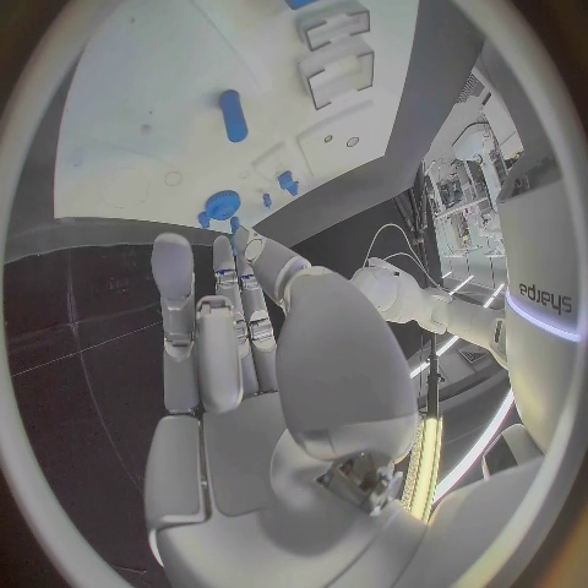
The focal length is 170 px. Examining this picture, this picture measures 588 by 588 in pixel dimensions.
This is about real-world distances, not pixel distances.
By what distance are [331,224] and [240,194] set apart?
52.3 cm

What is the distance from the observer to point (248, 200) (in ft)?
0.924

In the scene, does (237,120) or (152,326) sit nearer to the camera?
(237,120)

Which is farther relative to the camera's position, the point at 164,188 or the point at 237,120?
the point at 164,188

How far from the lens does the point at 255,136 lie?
0.524 feet

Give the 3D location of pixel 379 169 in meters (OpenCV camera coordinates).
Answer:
(0.224, -0.247, 0.332)

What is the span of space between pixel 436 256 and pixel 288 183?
1.531 metres

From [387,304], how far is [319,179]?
24.0cm

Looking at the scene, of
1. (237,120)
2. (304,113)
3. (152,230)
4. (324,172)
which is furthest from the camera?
(324,172)

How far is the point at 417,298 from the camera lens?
33.1 cm

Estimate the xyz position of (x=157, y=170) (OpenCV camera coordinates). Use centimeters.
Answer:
(-15.1, -11.4, 13.5)

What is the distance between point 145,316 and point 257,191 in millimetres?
700

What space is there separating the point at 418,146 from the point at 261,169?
359 millimetres

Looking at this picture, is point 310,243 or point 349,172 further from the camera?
point 310,243

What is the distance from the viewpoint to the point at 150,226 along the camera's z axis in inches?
8.29

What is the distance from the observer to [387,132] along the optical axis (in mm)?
203

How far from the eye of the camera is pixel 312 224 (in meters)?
0.596

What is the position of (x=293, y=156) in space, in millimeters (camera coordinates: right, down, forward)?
(7, -162, 212)

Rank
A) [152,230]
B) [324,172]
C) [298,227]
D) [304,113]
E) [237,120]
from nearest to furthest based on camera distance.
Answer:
[237,120], [304,113], [152,230], [324,172], [298,227]

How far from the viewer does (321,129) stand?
0.570 ft

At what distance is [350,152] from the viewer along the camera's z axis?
238 millimetres

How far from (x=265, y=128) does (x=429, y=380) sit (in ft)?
2.777

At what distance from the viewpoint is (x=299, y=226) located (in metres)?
0.548
